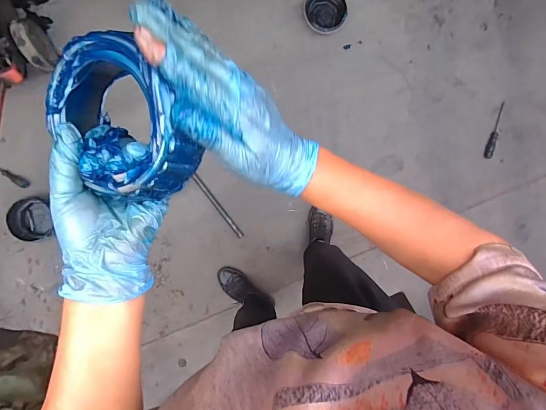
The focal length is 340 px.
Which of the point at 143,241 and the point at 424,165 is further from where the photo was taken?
the point at 424,165

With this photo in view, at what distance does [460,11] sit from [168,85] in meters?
1.527

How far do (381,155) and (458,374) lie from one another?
1.213m

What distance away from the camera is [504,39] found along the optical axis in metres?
1.335

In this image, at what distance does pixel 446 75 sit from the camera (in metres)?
1.379

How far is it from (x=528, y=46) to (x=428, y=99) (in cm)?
45.1

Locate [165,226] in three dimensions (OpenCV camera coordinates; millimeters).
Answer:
(-413, 83, 1377)

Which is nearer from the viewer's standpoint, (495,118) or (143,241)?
(143,241)

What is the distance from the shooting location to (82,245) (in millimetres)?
299

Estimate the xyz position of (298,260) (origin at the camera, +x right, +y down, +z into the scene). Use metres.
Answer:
(0.104, 0.218, 1.340)

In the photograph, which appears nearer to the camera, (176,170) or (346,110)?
(176,170)

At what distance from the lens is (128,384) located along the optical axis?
0.326 metres

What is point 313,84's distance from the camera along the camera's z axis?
4.468 ft

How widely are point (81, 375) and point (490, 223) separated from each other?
146.4cm

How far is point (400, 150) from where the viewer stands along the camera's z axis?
1.345 meters

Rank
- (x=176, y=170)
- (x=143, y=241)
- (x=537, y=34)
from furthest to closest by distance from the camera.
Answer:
(x=537, y=34) → (x=143, y=241) → (x=176, y=170)

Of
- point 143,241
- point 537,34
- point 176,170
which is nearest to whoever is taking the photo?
point 176,170

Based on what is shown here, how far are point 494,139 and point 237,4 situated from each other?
1.185 m

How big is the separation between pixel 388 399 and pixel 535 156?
152.7cm

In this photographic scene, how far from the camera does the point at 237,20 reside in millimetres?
1394

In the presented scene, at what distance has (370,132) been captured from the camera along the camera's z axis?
1.345 m

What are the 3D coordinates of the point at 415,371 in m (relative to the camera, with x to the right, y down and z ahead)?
(0.098, 0.114, 0.226)

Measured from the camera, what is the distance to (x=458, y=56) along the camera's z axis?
1.365m
